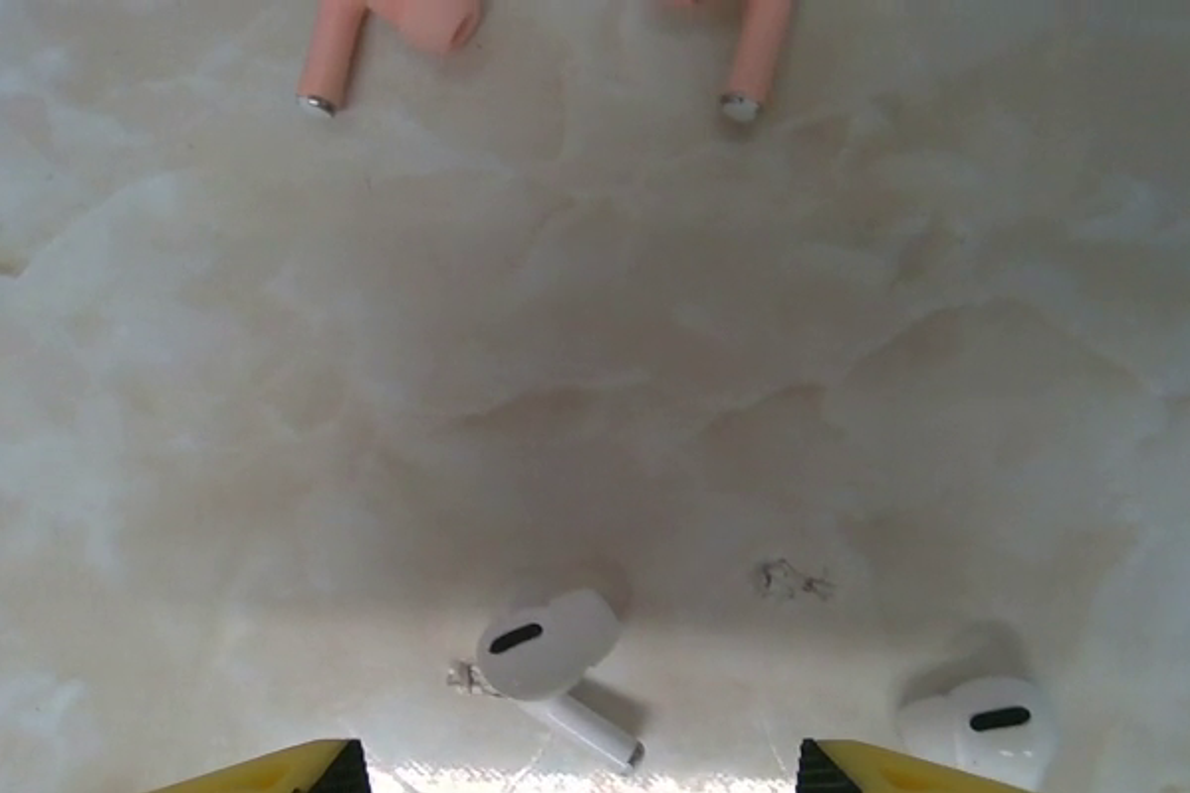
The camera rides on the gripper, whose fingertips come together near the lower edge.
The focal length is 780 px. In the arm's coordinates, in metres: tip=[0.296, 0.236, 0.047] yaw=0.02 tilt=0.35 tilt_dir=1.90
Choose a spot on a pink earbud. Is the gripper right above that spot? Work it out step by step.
Pink earbud: pixel (435, 28)
Going straight down, the gripper lands at: (608, 667)
Offset right in the picture ≈ -0.024 m
Offset up in the picture ≈ 0.099 m
Picture right, in the arm's axes = (cos(yaw), sin(yaw)) = (cos(0.02), sin(0.02)) = (1.000, 0.020)
Picture up, in the arm's axes = (-sin(yaw), cos(yaw)) = (-0.020, 1.000)
Move = offset right × picture right + offset up × picture up = -0.024 × (1.000, 0.020) + 0.099 × (-0.020, 1.000) = (-0.026, 0.099) m
Target = tip + move = (0.296, 0.236) + (-0.026, 0.099) = (0.270, 0.335) m
Length of the move = √((-0.026)² + 0.099²) = 0.102 m
Lined up (within 0.02 m)? 0.102 ≥ 0.02, so no
